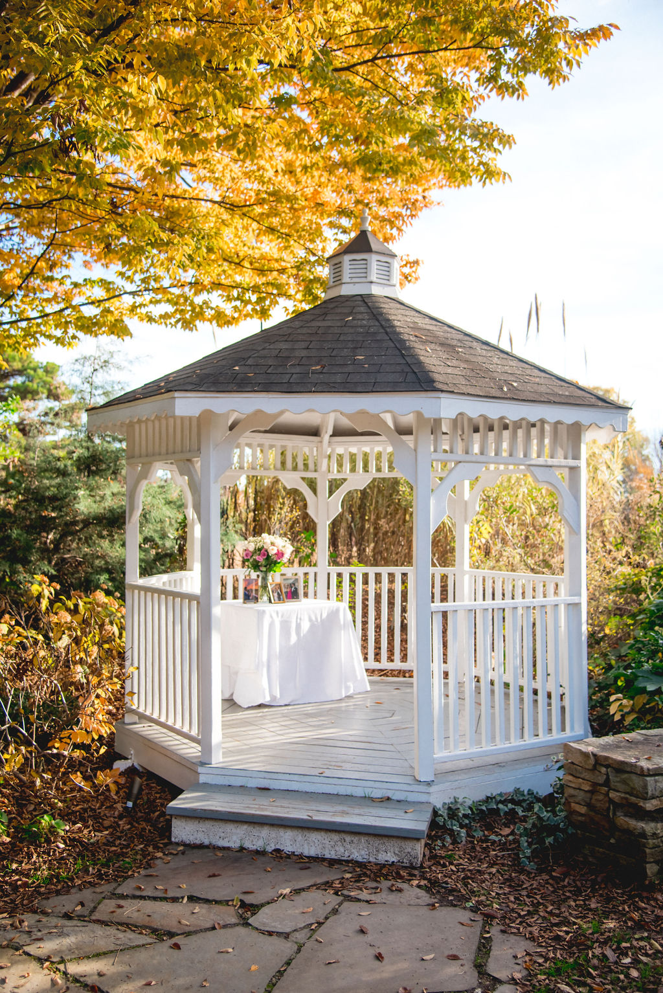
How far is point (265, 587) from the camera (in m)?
6.586
